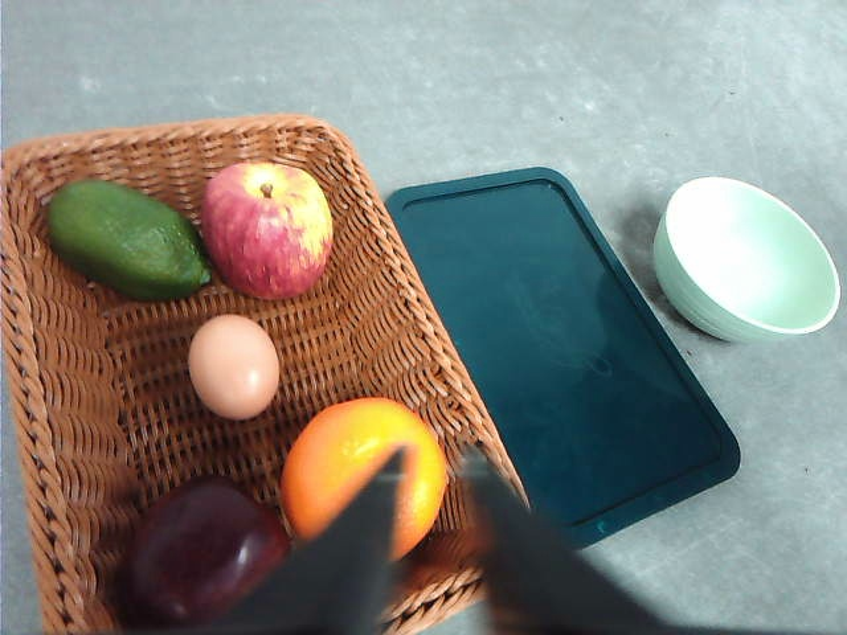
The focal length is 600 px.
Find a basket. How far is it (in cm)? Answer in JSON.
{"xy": [80, 435], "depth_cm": 27.1}
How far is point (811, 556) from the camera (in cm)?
38.4
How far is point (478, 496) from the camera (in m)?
0.100
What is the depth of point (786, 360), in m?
0.468
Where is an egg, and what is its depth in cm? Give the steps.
Position in the image: (233, 365)
Edge pixels: (234, 315), (234, 420)
Size in pixels = 420 - 315 = 105 px
Physical size: about 5.5 cm
Depth = focal length * physical size / size in pixels = 600 * 5.5 / 105 = 31.4 cm
